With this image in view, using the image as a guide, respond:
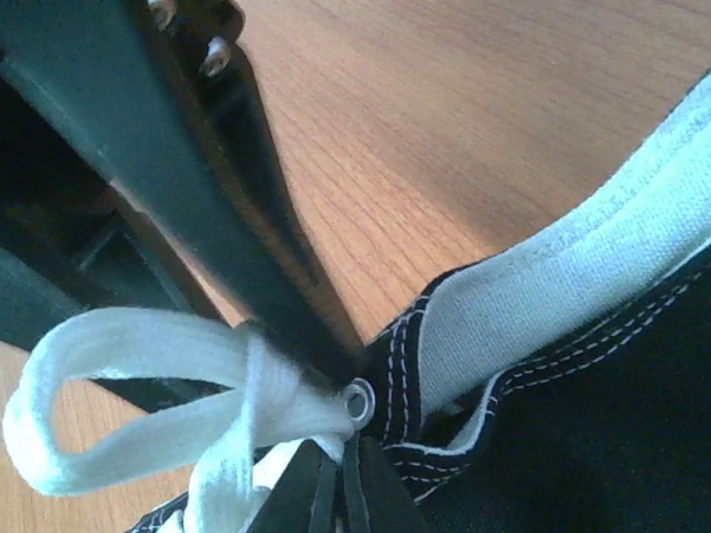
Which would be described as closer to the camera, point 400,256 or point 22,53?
point 22,53

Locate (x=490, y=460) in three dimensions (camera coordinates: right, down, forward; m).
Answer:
(0.028, 0.040, 0.113)

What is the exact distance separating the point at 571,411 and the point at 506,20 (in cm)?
15.9

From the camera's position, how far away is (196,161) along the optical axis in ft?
0.229

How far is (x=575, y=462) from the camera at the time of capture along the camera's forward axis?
0.101 metres

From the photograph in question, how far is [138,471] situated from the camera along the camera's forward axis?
75 mm

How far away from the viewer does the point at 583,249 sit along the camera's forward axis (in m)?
0.098

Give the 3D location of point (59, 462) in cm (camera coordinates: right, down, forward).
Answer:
(-3.7, 2.5, 6.6)

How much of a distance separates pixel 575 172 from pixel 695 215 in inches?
3.07

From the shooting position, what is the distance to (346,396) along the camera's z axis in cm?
10.0

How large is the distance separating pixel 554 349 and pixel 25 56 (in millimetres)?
97

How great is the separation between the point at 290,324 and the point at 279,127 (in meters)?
0.195

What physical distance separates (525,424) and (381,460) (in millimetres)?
40

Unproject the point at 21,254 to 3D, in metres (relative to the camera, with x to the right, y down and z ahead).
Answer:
(-0.044, -0.002, 0.070)

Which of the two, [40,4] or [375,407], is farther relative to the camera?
[375,407]

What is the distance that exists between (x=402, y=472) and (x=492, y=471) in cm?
2.2

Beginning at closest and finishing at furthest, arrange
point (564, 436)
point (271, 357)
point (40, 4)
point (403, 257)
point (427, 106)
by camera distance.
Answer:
1. point (40, 4)
2. point (271, 357)
3. point (564, 436)
4. point (403, 257)
5. point (427, 106)

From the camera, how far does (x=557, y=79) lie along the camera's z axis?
0.182m

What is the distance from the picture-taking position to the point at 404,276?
0.604 feet

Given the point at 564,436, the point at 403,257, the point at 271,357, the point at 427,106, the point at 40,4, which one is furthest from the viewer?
the point at 427,106

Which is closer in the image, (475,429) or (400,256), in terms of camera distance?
(475,429)

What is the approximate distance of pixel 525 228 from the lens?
6.51 inches

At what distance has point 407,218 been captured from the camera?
0.636ft
